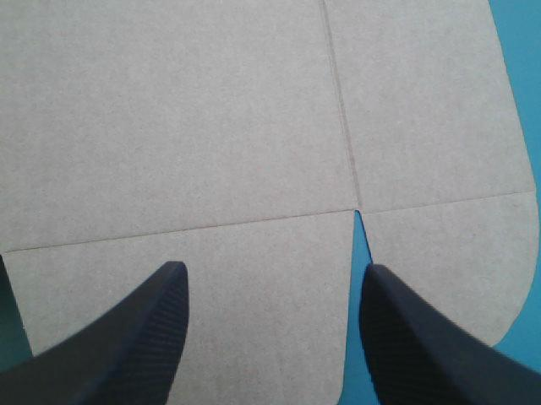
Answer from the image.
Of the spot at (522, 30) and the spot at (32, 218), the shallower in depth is the spot at (32, 218).
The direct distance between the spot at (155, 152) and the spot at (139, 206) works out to 31 millimetres.
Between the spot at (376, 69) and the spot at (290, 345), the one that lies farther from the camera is the spot at (376, 69).
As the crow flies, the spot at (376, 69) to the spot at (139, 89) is 139 millimetres.
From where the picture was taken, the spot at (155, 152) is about 229 millimetres away.
